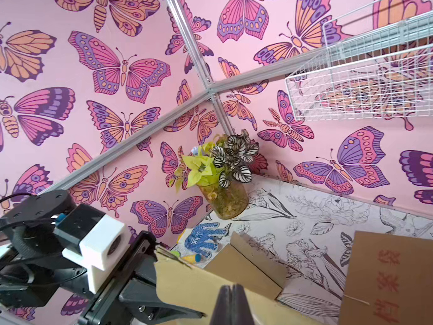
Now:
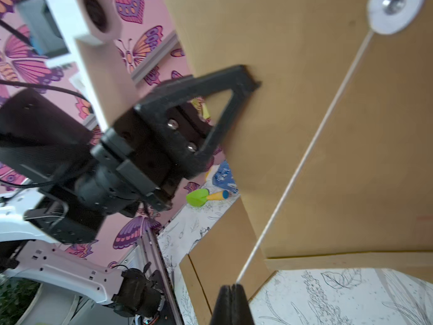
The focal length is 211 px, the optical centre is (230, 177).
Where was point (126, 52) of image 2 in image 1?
[126, 122]
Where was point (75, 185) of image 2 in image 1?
hidden
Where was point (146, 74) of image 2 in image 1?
[139, 142]
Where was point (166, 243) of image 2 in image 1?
hidden
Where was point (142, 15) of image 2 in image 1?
[145, 98]
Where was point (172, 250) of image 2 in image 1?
hidden
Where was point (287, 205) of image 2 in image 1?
moved
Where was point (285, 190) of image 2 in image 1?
moved
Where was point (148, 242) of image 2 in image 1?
hidden
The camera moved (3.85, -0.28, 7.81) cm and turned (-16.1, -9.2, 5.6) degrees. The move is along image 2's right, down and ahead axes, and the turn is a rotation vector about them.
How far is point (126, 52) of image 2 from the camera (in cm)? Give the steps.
Match in image 1: (126, 122)
Lens distortion: small, but non-square pixels can throw off triangulation
Depth by eye ≈ 62.7 cm
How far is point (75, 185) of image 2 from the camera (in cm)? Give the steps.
Match in image 1: hidden, so can't triangulate
Depth by eye ≈ 21.1 cm
